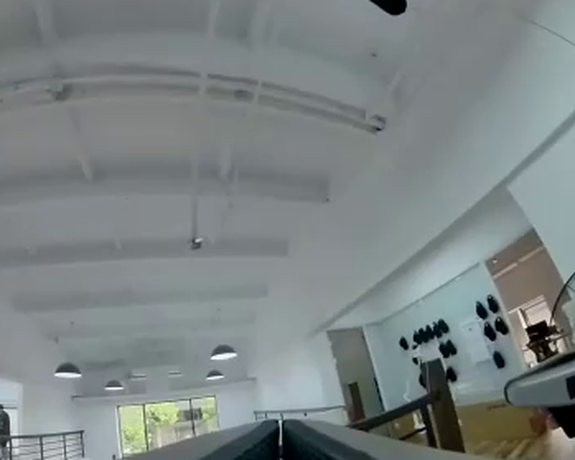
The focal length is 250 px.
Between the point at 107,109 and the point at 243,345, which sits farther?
the point at 243,345

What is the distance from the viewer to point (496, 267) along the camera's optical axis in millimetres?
3069

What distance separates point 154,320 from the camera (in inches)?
199.32

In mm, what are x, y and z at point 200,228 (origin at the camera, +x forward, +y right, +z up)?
(3492, -1237, 55)

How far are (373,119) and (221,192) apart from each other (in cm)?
171.2

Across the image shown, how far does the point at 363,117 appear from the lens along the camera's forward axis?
7.525ft

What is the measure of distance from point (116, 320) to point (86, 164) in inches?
161.98

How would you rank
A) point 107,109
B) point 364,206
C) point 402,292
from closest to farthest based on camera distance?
point 107,109 → point 364,206 → point 402,292

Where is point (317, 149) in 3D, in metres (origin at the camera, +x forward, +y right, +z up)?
(2.829, 0.325, 0.901)

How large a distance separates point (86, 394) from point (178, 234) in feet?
19.451

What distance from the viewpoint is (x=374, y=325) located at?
469.0cm

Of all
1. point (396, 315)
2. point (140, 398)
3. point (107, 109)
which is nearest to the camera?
point (107, 109)

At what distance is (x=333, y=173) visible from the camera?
3.183 m

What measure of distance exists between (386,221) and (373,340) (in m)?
3.138

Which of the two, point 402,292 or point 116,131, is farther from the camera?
point 402,292

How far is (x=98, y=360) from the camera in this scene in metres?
5.047

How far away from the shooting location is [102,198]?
8.509 ft

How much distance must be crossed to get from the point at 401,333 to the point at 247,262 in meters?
3.146

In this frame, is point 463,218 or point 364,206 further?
point 364,206

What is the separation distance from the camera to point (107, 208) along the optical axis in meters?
2.733

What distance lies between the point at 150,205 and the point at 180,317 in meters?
3.431

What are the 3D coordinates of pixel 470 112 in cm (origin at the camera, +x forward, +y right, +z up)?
(160.5, 129.5, 91.6)

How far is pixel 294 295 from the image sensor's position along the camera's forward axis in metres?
4.093
